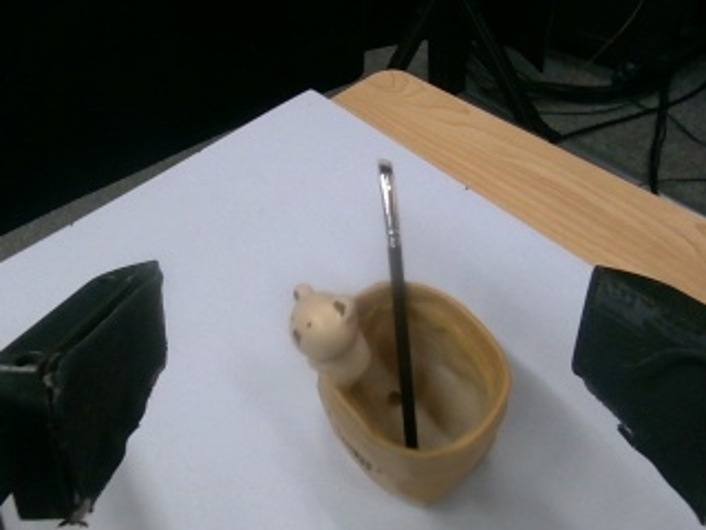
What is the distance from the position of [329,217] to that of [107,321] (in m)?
0.28

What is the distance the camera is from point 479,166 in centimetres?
38.8

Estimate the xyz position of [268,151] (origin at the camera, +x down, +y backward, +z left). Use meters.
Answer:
(-0.096, -0.403, 0.072)

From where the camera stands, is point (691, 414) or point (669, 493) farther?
point (669, 493)

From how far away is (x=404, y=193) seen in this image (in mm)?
352

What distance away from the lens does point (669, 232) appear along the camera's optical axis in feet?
1.07

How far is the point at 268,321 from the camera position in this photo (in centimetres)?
29.8

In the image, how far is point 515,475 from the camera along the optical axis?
22.8 centimetres

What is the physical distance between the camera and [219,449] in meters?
0.25

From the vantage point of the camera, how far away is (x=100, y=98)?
38.69 inches

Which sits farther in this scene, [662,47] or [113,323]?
[662,47]

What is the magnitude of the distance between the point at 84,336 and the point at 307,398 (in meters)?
0.21

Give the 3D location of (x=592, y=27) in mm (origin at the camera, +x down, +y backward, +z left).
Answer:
(-642, -1333, -645)

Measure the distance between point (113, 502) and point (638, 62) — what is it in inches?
60.00

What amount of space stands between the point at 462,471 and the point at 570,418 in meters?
0.08

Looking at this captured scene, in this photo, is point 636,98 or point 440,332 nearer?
point 440,332

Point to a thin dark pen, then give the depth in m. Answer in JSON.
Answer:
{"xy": [396, 299], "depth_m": 0.210}

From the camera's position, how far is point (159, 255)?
0.34 m
